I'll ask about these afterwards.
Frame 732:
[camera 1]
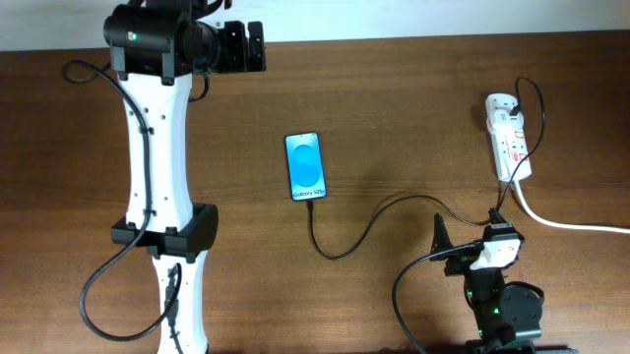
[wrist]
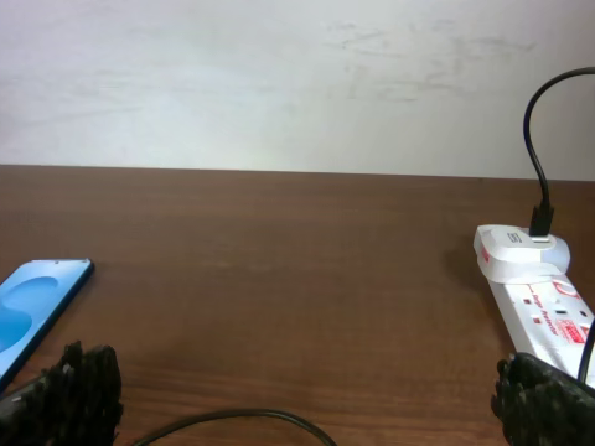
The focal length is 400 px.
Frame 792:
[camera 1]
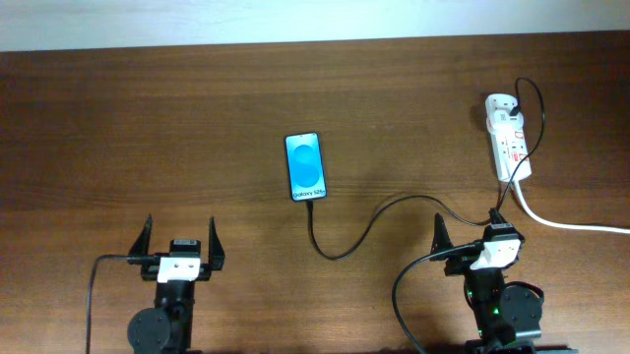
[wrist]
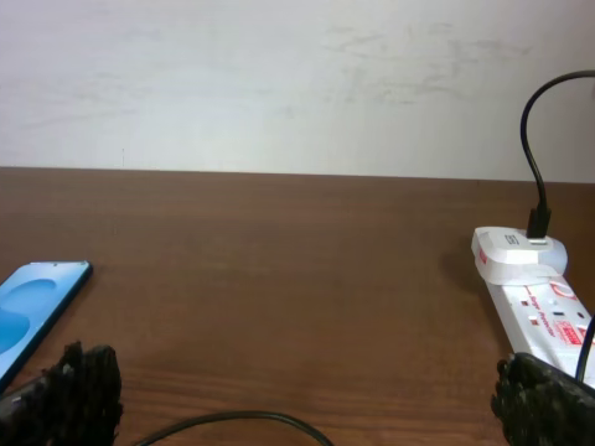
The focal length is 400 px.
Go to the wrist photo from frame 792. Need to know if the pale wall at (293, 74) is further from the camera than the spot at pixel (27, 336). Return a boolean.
True
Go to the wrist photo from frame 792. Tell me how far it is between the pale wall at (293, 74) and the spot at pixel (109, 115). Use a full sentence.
The distance from the pale wall at (293, 74) to the spot at pixel (109, 115) is 29.1 centimeters.
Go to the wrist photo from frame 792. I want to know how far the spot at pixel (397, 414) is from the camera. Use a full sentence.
The photo places the spot at pixel (397, 414) at a depth of 26.8 centimeters.
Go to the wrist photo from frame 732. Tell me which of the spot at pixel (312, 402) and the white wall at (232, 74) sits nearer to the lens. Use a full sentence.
Comparing how far the spot at pixel (312, 402) and the white wall at (232, 74) are from the camera, the nearer is the spot at pixel (312, 402).
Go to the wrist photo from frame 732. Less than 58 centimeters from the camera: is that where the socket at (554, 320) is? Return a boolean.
True
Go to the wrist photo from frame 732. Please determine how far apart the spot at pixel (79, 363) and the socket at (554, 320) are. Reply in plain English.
Straight-line distance, the spot at pixel (79, 363) to the socket at (554, 320): 32.9 centimeters.
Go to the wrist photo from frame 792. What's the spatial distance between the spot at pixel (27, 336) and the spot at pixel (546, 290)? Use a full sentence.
Going straight from the spot at pixel (27, 336) to the spot at pixel (546, 290) covers 43.0 centimeters.
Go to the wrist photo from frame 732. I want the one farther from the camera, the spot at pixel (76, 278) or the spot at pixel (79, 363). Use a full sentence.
Comparing the spot at pixel (76, 278) with the spot at pixel (79, 363), the object at greater depth is the spot at pixel (76, 278).
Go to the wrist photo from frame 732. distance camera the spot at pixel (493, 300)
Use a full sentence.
The spot at pixel (493, 300) lies at roughly 36.0 centimeters from the camera.
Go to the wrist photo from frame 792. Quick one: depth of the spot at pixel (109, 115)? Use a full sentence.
From where the picture was taken, the spot at pixel (109, 115) is about 62.5 centimeters away.
